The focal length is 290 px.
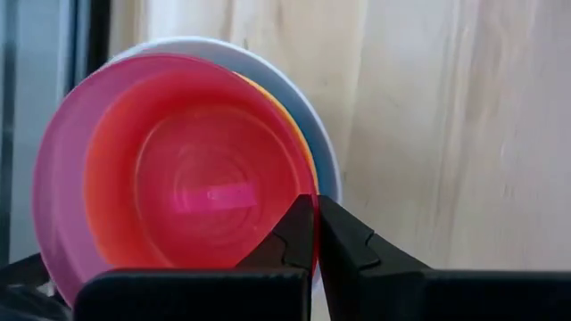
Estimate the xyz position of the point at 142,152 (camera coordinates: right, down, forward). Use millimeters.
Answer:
(-68, -5, 134)

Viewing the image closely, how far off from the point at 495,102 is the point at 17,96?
11.54 inches

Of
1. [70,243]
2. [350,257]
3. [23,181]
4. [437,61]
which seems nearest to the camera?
[350,257]

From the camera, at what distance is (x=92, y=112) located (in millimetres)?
120

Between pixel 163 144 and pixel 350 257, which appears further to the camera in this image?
pixel 163 144

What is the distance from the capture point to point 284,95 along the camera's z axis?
0.422 ft

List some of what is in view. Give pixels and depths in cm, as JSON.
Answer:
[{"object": "red-pink bowl", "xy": [201, 193], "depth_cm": 13.1}]

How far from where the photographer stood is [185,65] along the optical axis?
0.369ft

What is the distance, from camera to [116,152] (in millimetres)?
131

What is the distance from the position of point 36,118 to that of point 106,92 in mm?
125

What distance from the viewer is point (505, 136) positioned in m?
0.144

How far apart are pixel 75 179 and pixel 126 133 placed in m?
0.029

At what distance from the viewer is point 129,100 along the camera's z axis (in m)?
0.121

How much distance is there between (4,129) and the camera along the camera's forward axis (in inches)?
7.86

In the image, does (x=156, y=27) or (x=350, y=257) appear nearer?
(x=350, y=257)

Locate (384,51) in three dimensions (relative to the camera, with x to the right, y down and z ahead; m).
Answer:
(0.050, -0.059, 0.150)

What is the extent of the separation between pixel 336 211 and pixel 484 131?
4.20 inches

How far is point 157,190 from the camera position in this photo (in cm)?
13.5
